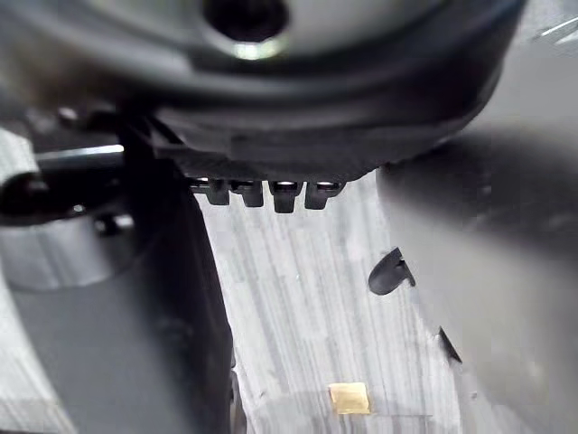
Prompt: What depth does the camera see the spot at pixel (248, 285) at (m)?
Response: Close to 0.762 m.

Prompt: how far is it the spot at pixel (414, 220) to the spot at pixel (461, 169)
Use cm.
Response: approx 1.8 cm

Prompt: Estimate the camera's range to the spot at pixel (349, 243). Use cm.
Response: 66.5 cm or so.

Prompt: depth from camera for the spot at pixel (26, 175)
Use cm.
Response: 5.3 cm.

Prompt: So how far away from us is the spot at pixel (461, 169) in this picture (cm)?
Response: 7.0 cm, roughly.

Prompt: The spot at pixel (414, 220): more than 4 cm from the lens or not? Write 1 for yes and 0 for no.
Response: 1

